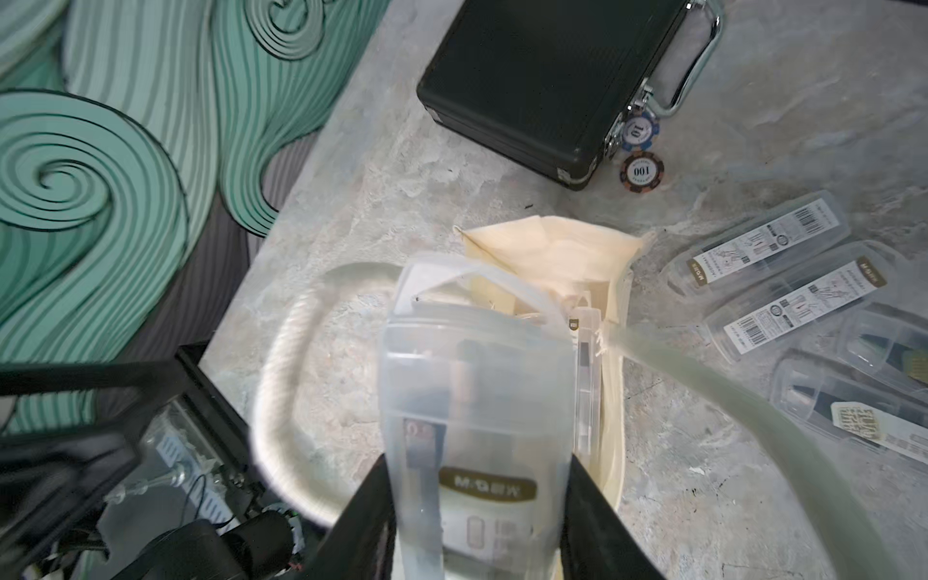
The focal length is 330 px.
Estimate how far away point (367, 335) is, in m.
0.390
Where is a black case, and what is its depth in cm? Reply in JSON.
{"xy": [539, 69], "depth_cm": 31.5}
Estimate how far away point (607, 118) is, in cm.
29.7
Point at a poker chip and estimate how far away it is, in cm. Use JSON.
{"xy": [643, 166], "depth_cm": 33.2}
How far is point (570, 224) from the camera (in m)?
0.199
